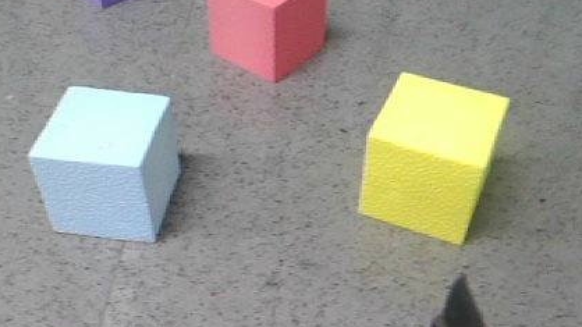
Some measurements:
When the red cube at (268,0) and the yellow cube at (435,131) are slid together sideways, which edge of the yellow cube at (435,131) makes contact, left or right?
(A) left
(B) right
A
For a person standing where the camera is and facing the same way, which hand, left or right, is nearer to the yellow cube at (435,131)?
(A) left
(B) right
B
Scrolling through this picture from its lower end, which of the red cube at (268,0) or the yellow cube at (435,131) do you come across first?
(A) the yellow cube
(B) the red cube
A
